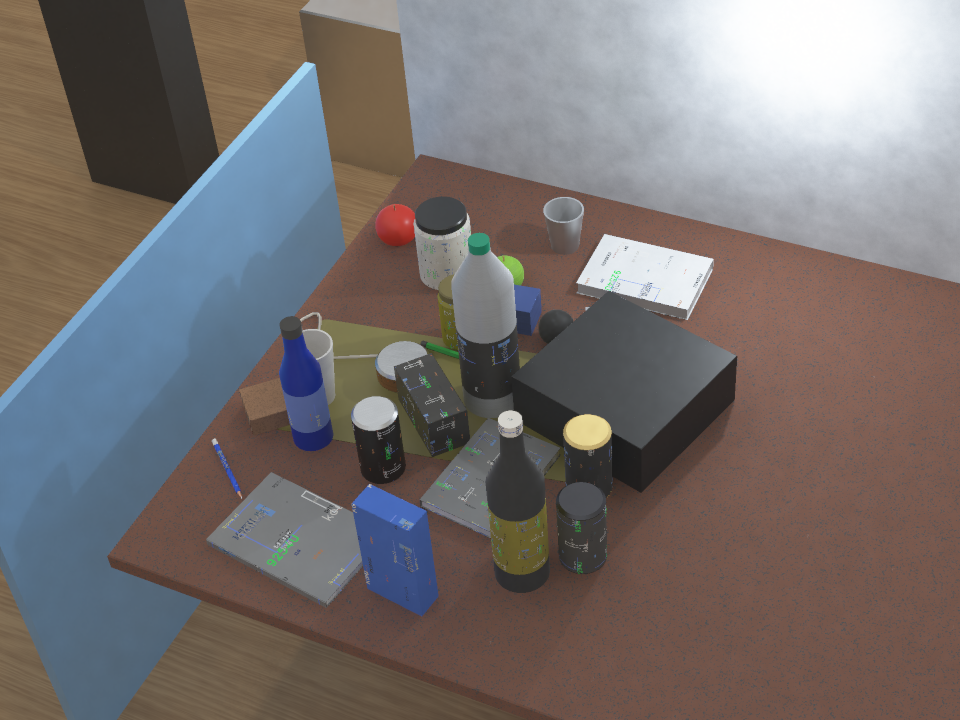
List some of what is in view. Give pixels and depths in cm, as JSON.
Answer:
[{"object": "can", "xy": [582, 527], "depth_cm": 214.2}]

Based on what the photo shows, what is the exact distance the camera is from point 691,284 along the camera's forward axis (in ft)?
8.47

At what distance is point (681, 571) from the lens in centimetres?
220.9

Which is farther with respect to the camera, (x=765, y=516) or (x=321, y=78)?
(x=321, y=78)

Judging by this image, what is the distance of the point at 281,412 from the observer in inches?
95.56

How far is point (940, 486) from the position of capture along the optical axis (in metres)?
2.28

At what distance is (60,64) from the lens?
370.5 centimetres

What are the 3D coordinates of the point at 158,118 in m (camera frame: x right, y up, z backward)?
(-0.724, 0.544, -3.682)

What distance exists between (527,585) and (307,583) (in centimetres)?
30.0

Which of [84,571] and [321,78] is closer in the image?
[84,571]

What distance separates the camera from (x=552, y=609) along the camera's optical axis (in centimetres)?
217.8

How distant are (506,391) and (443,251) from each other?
29.4 centimetres

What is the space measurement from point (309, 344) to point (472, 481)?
33.8 centimetres

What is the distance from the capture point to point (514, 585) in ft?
7.19

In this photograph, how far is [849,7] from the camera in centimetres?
232.9

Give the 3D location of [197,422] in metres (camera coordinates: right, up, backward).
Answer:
(-0.491, -0.109, -2.840)

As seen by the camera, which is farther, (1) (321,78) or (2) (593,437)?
(1) (321,78)

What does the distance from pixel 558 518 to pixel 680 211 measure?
0.76 m
